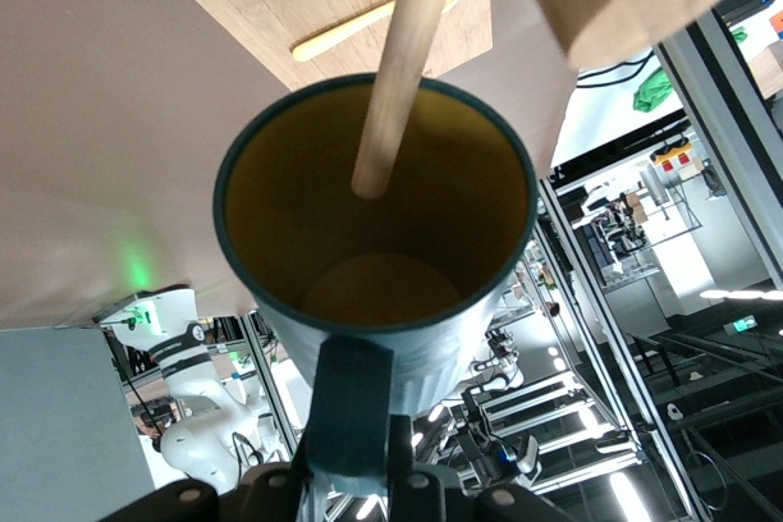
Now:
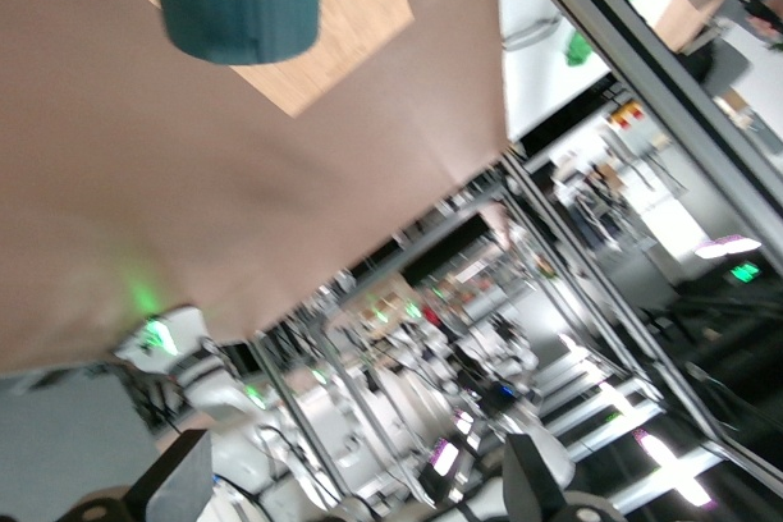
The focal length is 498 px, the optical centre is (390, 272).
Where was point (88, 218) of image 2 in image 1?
[87, 204]
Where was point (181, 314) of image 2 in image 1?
[173, 293]
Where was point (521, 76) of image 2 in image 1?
[582, 110]
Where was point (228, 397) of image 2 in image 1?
[206, 389]
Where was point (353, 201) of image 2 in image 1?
hidden
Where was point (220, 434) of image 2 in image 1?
[192, 431]
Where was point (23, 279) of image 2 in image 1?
[4, 254]
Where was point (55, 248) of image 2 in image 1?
[45, 229]
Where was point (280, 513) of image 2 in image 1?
out of view
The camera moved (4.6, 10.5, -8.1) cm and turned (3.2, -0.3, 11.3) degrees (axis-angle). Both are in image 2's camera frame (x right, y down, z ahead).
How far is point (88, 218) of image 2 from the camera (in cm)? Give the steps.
Same point in image 1: (87, 204)
Lens distortion: small
Without the rotation = (87, 204) rotated by (-3.2, 0.3, -11.3) degrees = (87, 292)
Parallax in y = 292 - 218 = 74 px
Pixels from centre = 292 - 272 = 20 px
Depth = (focal length × move down - pixels from centre × move ahead) / parallax = (498 × 10.5 - 20 × (-8.1)) / 74 = (5229 - (-162)) / 74 = 5391 / 74 = 72.9 cm
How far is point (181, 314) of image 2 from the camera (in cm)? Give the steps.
Same point in image 1: (173, 293)
Lens distortion: small
Without the rotation = (173, 293) rotated by (-3.2, 0.3, -11.3) degrees = (186, 363)
Parallax in y = 363 - 314 = 49 px
Pixels from centre = 363 - 272 = 91 px
Depth = (focal length × move down - pixels from centre × move ahead) / parallax = (498 × 10.5 - 91 × (-8.1)) / 49 = (5229 - (-737.1)) / 49 = 5966.1 / 49 = 121.8 cm
